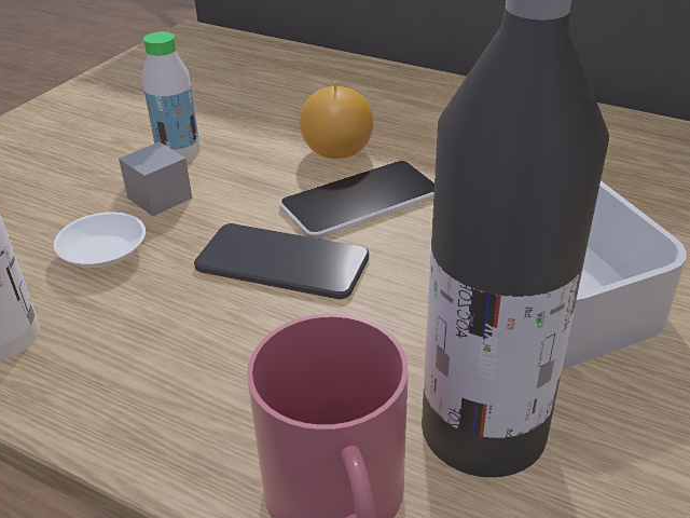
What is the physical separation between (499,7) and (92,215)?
56.6 centimetres

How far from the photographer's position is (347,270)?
674mm

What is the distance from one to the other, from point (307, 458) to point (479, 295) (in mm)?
128

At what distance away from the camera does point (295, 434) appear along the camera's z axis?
41.1 centimetres

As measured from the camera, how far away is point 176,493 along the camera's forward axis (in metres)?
0.51

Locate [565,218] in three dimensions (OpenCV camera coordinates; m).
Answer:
(0.111, -0.020, 0.388)

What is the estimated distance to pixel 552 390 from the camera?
18.82 inches

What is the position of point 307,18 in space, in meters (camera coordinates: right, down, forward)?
(-0.053, -0.346, 1.126)

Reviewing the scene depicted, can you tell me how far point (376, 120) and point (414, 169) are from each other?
0.13 meters

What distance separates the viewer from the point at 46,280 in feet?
2.25

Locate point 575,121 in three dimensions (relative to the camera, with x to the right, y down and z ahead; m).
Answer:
(0.110, -0.065, 0.367)

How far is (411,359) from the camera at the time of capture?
1.956 feet

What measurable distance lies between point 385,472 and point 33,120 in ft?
2.25

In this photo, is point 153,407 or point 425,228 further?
point 425,228

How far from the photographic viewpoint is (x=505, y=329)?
16.87 inches

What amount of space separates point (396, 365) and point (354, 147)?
1.301ft

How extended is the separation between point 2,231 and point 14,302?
0.06 metres

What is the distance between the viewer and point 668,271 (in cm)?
56.7

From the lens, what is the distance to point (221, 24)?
3.965 feet
